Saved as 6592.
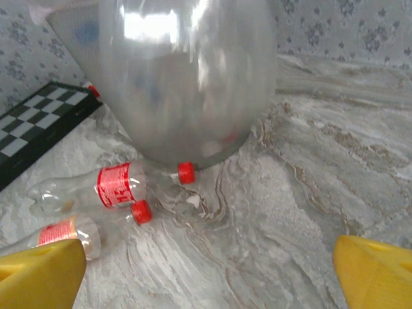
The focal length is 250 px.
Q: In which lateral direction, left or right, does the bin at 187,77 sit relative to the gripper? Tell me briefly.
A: Looks like left.
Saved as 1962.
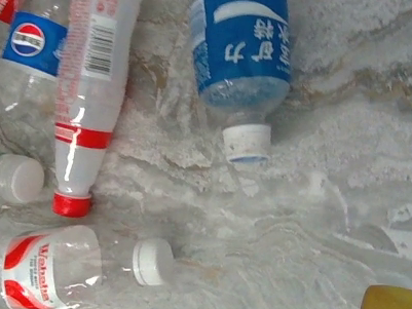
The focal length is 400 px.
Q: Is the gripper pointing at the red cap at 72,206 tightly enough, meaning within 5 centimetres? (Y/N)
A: N
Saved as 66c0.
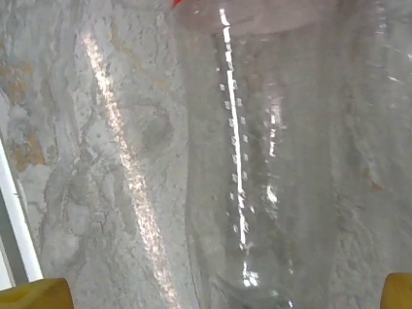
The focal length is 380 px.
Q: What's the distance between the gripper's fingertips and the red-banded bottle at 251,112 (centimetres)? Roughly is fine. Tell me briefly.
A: 10 centimetres away.
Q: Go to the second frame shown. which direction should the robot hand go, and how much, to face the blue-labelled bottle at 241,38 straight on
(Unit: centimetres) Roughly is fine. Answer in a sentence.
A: Go 5 centimetres to the right and 3 centimetres up.
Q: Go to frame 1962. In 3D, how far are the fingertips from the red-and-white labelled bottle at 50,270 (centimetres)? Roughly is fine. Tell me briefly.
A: Approximately 21 centimetres.
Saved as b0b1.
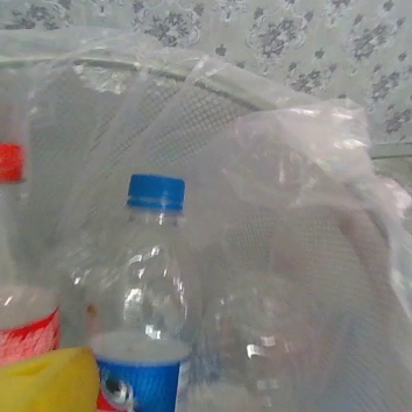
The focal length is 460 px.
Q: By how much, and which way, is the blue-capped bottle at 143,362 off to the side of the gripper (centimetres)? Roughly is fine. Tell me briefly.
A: Maybe 6 centimetres to the left.
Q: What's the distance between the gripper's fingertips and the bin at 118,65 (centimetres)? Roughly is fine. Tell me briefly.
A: Roughly 17 centimetres.
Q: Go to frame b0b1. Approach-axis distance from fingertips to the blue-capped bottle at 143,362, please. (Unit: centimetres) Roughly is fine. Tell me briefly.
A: Close to 10 centimetres.
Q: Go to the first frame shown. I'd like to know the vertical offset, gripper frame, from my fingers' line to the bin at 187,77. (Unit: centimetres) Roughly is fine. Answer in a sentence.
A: The bin at 187,77 is 3 centimetres up.
